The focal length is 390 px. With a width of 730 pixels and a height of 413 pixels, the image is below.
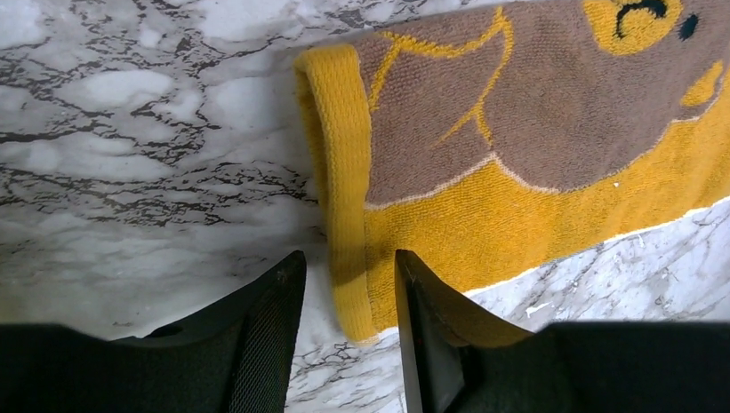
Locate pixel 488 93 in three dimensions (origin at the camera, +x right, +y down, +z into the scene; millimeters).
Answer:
(45, -41, 139)

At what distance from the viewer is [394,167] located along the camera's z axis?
0.138m

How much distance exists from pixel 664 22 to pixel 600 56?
0.102ft

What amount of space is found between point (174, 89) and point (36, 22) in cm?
3.2

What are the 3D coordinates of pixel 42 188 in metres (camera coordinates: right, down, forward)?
(-0.091, -0.005, 0.108)

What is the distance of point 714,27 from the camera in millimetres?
164

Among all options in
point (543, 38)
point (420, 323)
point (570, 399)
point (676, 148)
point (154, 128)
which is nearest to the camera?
point (570, 399)

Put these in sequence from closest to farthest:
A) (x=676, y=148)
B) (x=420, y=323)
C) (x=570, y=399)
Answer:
(x=570, y=399)
(x=420, y=323)
(x=676, y=148)

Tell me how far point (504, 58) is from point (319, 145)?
0.071 m

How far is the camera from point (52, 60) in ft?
0.318

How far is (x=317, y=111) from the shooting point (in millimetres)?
116

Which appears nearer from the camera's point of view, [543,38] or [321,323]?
[543,38]

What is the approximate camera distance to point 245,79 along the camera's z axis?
116mm

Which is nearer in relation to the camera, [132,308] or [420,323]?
[420,323]

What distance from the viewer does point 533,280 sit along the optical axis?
8.65 inches

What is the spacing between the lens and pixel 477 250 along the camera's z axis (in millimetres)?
176

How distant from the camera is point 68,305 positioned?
12.5cm

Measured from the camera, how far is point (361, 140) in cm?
11.8

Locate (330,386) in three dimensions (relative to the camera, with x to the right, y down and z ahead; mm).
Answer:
(-17, 91, 192)

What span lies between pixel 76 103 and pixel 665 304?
395mm

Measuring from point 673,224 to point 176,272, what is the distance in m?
0.299

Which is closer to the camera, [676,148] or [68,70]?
[68,70]

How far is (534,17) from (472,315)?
105 millimetres
